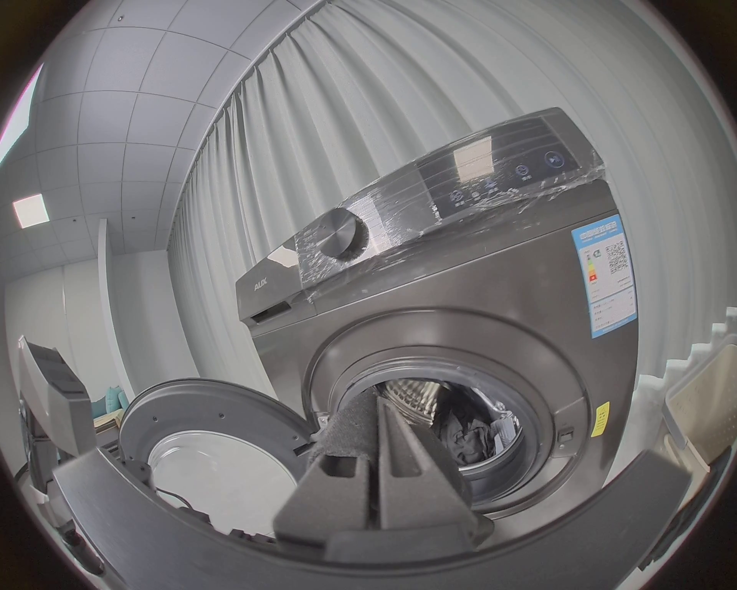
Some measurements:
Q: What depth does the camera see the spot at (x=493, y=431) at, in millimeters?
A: It's about 379 millimeters away.
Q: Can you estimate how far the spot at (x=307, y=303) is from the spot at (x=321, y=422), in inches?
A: It comes to 9.3 inches.
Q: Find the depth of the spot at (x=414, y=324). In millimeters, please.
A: Estimated at 223 millimeters.
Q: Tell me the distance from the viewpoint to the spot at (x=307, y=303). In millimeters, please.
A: I'd say 275 millimeters.
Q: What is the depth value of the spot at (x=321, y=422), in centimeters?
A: Maybe 33.4 centimeters.
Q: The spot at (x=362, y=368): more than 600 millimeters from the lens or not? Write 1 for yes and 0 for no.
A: 0
